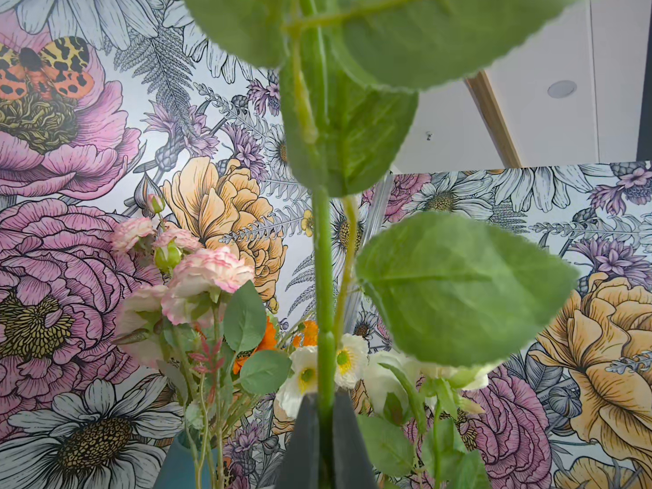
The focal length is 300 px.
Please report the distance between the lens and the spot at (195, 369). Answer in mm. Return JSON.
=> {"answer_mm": 232}
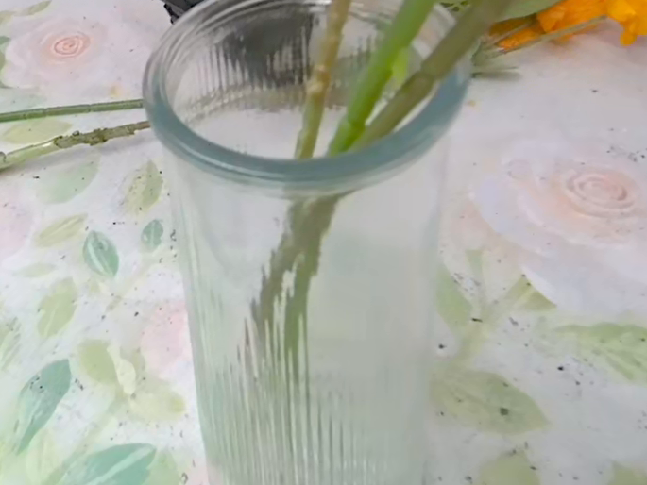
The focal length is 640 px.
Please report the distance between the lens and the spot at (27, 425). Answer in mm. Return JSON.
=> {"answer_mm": 293}
